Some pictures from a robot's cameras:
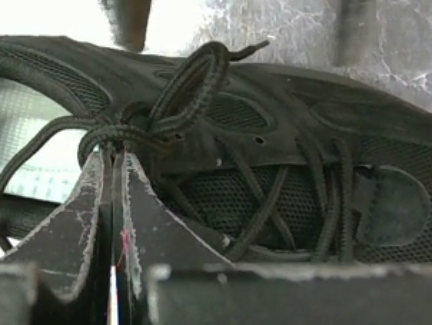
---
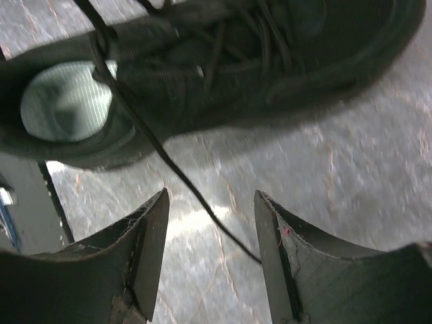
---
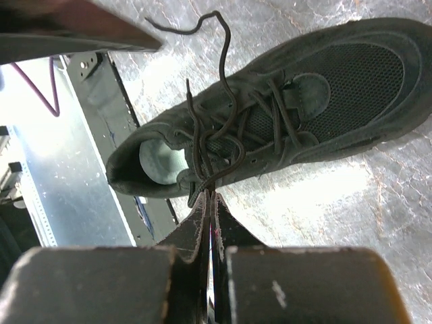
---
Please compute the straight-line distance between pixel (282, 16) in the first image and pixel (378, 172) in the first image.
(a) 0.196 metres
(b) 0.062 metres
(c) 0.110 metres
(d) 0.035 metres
c
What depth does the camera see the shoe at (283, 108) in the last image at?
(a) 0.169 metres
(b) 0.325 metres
a
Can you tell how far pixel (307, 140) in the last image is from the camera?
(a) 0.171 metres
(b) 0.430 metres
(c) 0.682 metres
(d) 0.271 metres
a
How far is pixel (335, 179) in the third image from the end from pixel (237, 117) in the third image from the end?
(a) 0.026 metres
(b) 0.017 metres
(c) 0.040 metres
c
